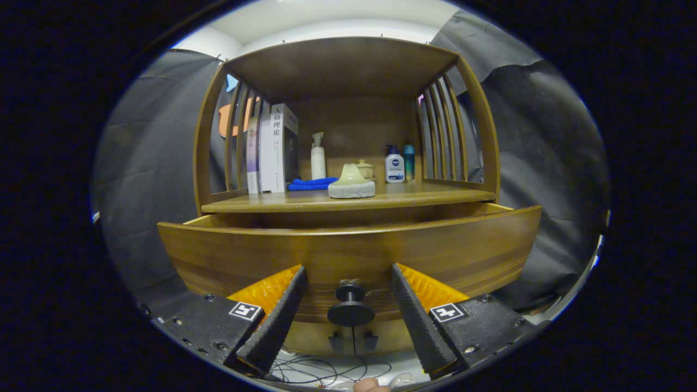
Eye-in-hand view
In camera coordinates, the drawer at (x=348, y=247) has a depth of 14.0 centimetres.
The straight-line distance between pixel (x=463, y=304) and the drawer at (x=348, y=247) is 10.2 centimetres.
The distance between the lens and pixel (x=463, y=304) is 6.2 centimetres.
In camera coordinates, pixel (x=312, y=115) has a depth of 52.6 centimetres.
The actual distance between pixel (x=304, y=146) and pixel (x=312, y=115) is close to 13.5 centimetres.
Pixel (x=366, y=274) sits 14.4 centimetres from the camera.
Measured from the camera, pixel (x=316, y=187) is 41.7 centimetres away.
